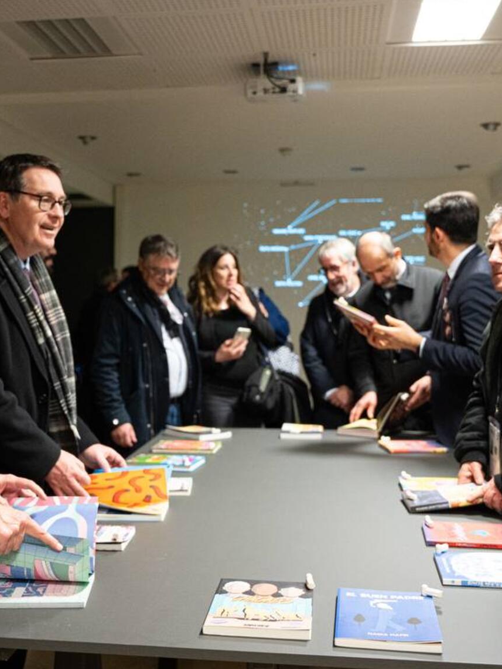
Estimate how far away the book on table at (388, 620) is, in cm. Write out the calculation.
Opposite edges: (334, 617), (439, 624)
Actual span ≈ 17.0 cm
Apparent span = √((439 - 334)² + (624 - 617)²) = 105 px
Focal length ≈ 750 px
Distance from the camera = focal length × actual span / apparent span = 750 × 17.0 / 105 = 121.4 cm
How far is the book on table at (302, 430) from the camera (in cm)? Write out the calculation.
Opposite edges: (280, 430), (324, 431)
Actual span ≈ 18.0 cm
Apparent span = √((324 - 280)² + (431 - 430)²) = 44 px
Distance from the camera = focal length × actual span / apparent span = 750 × 18.0 / 44 = 306.8 cm
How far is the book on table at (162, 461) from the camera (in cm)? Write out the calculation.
Opposite edges: (127, 462), (205, 463)
Actual span ≈ 25.0 cm
Apparent span = √((205 - 127)² + (463 - 462)²) = 78 px
Distance from the camera = focal length × actual span / apparent span = 750 × 25.0 / 78 = 240.4 cm
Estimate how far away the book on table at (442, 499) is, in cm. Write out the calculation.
Opposite edges: (402, 501), (483, 492)
Actual span ≈ 20.3 cm
Apparent span = √((483 - 402)² + (501 - 492)²) = 81 px
Distance from the camera = focal length × actual span / apparent span = 750 × 20.3 / 81 = 188.0 cm
